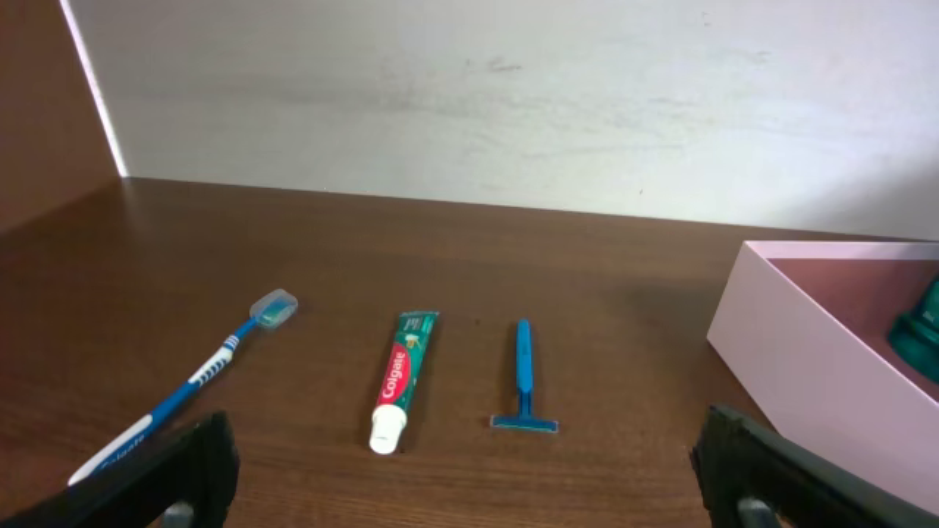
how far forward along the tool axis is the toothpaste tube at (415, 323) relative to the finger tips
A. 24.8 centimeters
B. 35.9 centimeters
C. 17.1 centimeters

A. 24.8 centimeters

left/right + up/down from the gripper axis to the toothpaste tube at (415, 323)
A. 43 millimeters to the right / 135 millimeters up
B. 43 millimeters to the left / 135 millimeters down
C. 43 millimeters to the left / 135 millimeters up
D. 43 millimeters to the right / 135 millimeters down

B. 43 millimeters to the left / 135 millimeters down

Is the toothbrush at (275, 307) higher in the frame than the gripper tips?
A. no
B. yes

B. yes

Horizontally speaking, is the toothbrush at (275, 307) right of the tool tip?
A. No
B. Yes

A. No

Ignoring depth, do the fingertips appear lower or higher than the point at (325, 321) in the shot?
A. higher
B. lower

B. lower

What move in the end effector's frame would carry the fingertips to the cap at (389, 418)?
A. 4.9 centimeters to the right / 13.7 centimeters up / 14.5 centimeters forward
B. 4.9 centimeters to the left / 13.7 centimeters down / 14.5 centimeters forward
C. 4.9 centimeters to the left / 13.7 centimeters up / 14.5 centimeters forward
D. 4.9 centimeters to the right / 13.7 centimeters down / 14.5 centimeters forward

B. 4.9 centimeters to the left / 13.7 centimeters down / 14.5 centimeters forward

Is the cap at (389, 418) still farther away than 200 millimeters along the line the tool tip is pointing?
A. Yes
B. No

B. No

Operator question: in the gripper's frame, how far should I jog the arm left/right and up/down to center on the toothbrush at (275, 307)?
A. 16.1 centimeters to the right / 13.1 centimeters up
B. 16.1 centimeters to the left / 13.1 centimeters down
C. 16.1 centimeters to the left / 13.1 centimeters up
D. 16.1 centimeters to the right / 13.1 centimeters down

B. 16.1 centimeters to the left / 13.1 centimeters down

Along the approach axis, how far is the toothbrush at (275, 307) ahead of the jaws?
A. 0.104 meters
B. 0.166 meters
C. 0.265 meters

C. 0.265 meters

